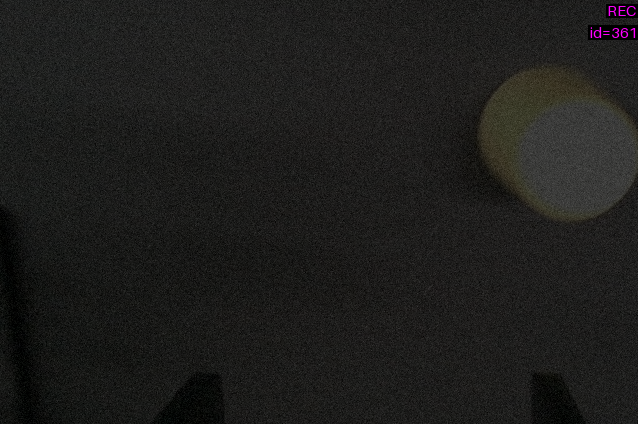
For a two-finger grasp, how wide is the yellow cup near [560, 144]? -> Best guess: 6.4 cm.
